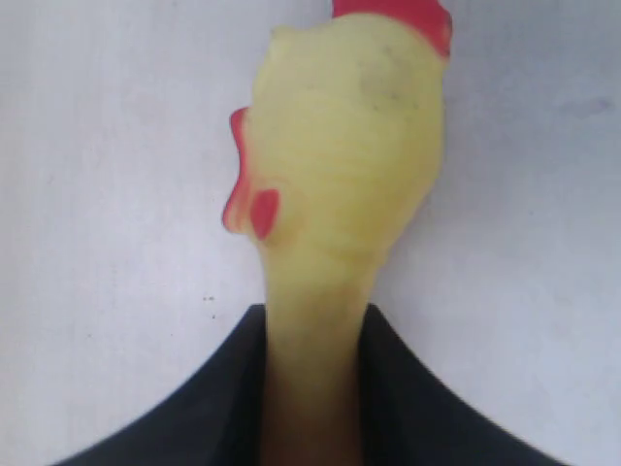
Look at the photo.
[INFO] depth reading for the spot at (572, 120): 131 millimeters
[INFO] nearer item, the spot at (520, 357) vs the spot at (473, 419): the spot at (473, 419)
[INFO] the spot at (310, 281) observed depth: 96 millimeters
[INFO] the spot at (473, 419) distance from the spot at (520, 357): 78 millimeters
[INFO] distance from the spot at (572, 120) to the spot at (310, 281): 88 millimeters
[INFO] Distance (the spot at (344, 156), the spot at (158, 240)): 97 millimeters
